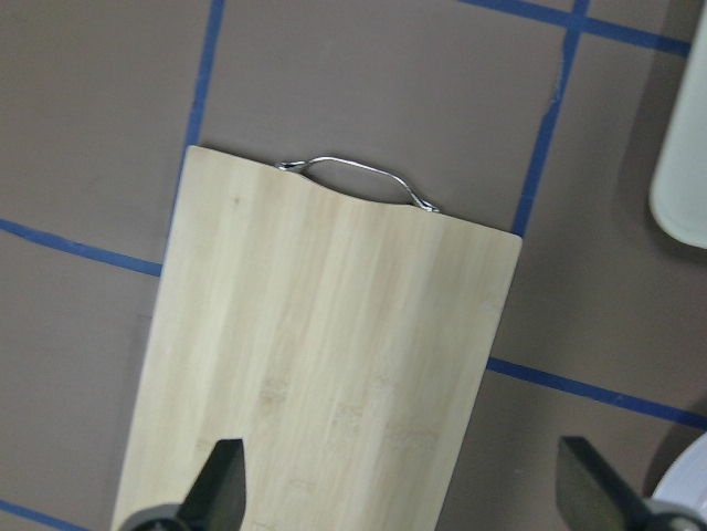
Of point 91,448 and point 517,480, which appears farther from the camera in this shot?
point 91,448

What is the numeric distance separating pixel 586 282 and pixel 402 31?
0.215m

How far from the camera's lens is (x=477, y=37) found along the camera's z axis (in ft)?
1.135

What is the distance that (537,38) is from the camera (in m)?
0.342

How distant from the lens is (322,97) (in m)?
0.361

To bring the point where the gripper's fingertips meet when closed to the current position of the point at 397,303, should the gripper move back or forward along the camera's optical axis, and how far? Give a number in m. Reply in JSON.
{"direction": "forward", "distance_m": 0.200}

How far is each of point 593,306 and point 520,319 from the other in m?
0.050

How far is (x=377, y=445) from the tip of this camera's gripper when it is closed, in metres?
0.225

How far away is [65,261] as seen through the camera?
396 mm

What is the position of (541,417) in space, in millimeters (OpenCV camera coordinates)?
(134, 109, 372)

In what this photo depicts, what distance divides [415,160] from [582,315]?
16.0 cm

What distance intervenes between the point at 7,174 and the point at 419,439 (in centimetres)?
37.1

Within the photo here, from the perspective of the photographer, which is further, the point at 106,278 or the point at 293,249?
the point at 106,278

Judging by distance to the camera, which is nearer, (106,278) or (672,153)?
(672,153)

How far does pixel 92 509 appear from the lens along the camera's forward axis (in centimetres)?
42.0

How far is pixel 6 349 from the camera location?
1.349 feet

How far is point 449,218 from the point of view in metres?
0.352

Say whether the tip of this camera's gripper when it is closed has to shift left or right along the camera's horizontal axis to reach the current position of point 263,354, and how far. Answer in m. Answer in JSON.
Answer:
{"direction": "left", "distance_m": 0.080}

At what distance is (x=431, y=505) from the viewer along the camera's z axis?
0.377 m

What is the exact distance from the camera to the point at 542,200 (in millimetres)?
354

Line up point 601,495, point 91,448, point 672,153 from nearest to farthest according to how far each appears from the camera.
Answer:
1. point 601,495
2. point 672,153
3. point 91,448

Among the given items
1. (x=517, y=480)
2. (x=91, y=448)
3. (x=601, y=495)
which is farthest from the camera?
(x=91, y=448)

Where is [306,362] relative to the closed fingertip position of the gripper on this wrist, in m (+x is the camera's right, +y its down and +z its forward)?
(-0.049, 0.011, 0.211)

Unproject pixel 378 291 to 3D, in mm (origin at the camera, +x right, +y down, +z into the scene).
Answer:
(15, 17, 360)

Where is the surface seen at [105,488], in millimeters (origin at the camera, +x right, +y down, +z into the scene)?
(-204, 180, 416)

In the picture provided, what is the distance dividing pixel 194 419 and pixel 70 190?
0.198 metres

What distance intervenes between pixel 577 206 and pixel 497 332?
0.103 m
